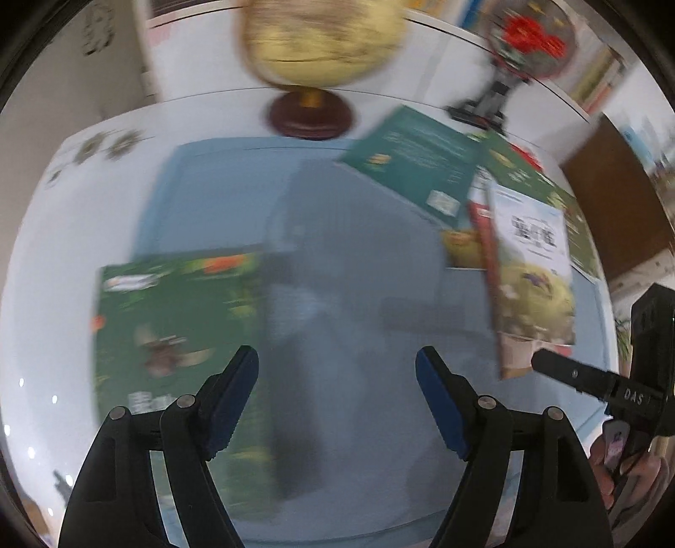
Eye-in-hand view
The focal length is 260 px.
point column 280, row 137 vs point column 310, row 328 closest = Point column 310, row 328.
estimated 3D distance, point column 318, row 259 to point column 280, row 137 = 18.9 centimetres.
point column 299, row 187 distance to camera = 27.5 centimetres.
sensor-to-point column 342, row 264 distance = 25.1 centimetres.
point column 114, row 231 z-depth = 23.3 centimetres.
